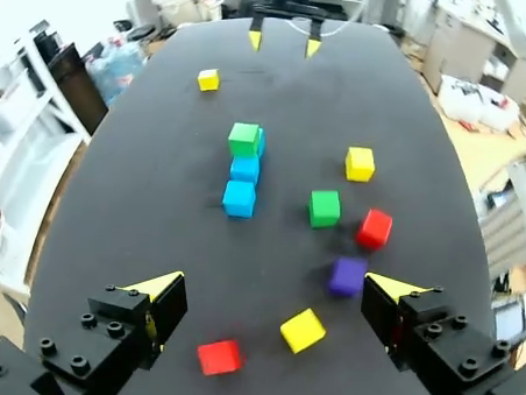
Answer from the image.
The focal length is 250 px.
Would you say the green cube near (325, 202) is wider than 5.7 centimeters? Reply YES or NO.
Answer:
NO.
What's the blue cube near (240, 196)'s width (cm)? Digits only.
Answer:
3.5
Could you figure out which of the yellow cube near (301, 330) and the green cube near (325, 202) is farther away?
Answer:
green cube
Along the viewing direction, how far away is the red cube near (374, 233) (cm)? Digits only.
Answer:
24.3
